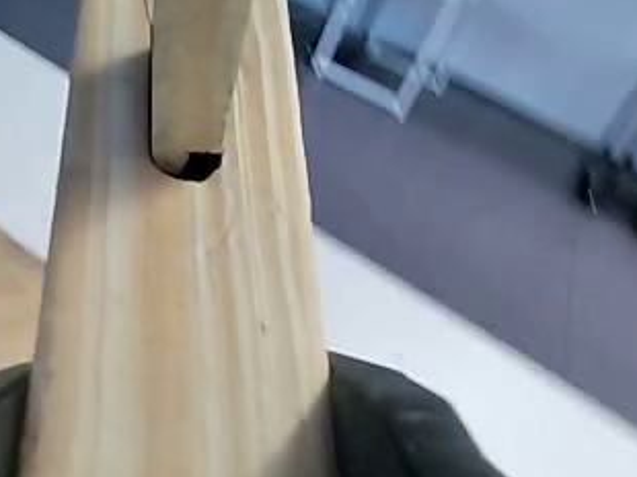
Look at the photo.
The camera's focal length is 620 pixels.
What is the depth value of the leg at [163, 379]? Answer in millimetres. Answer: Depth: 76 millimetres.
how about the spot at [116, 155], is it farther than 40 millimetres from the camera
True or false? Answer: True
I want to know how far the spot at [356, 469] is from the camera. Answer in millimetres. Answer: Close to 75 millimetres.
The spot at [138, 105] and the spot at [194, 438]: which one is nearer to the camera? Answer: The spot at [194, 438], by the look of it.
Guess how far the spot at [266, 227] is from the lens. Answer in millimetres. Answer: The spot at [266, 227] sits about 96 millimetres away.
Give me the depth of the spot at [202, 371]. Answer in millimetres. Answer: 79 millimetres.
